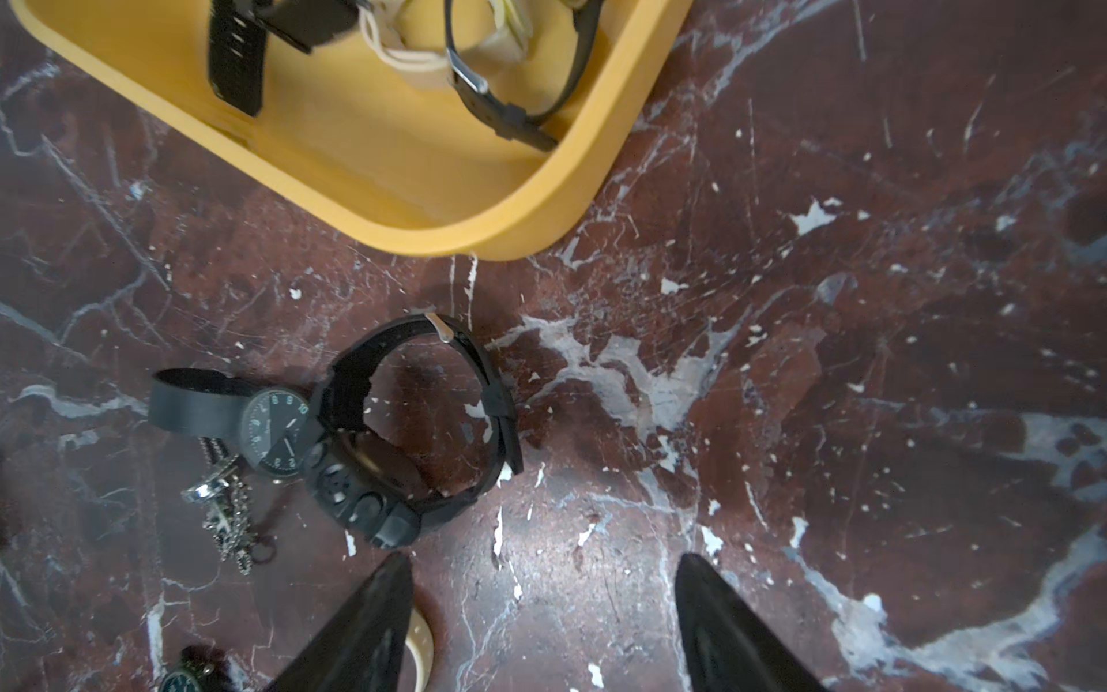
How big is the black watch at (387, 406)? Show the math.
True span ≈ 7.1 cm
Edges: (349, 348), (459, 513)
Apparent span = √((459 − 349)² + (513 − 348)²) = 198 px
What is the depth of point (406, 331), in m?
0.15
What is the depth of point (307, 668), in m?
0.06
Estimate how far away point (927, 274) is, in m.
0.12
